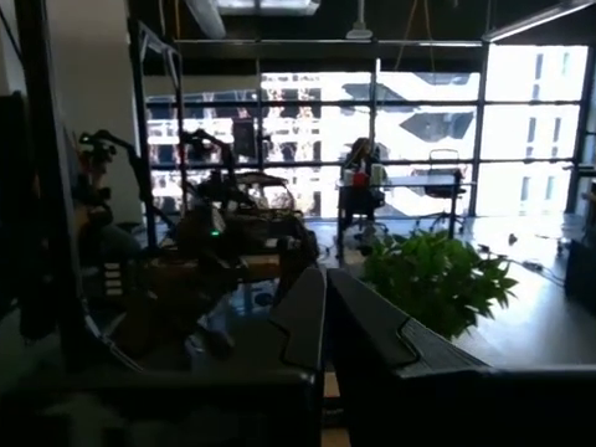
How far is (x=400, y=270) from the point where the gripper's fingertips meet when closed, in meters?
0.531

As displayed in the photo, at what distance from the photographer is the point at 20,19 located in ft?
1.942

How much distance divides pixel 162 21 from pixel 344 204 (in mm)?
2636

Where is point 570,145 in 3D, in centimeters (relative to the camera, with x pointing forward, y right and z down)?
(471.9, 318.5, -90.7)

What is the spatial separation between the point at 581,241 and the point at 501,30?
2.525 metres

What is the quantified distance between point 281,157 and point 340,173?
27.68 inches

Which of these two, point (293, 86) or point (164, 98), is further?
point (293, 86)

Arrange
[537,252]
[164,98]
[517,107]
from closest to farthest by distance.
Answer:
[164,98] → [537,252] → [517,107]

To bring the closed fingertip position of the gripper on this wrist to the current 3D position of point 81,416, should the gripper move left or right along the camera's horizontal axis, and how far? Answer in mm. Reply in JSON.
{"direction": "left", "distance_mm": 27}

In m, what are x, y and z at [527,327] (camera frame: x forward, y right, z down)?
(2.795, 1.580, 0.716)

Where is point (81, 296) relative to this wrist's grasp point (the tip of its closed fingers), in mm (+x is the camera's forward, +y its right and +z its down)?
(607, -398, 113)

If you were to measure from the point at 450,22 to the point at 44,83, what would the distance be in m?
4.714

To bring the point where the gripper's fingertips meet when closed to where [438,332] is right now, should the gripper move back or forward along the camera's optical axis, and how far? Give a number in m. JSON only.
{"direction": "forward", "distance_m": 0.496}

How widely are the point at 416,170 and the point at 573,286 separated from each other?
6.683 ft

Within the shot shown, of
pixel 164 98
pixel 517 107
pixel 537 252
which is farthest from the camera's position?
pixel 517 107

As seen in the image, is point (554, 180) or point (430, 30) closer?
point (430, 30)

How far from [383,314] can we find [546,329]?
3235 mm

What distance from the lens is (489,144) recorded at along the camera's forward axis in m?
4.707

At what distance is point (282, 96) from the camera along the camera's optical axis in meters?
4.479

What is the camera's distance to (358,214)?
170.01 inches

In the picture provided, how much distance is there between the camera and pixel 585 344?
2.571 meters

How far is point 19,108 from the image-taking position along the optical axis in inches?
126.11

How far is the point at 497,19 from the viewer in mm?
4383

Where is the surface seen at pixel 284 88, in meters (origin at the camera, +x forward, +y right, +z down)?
(4.465, -0.148, -1.492)

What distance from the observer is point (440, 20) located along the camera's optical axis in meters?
4.367

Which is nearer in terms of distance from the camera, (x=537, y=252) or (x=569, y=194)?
(x=537, y=252)

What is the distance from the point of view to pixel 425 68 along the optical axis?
4497 mm
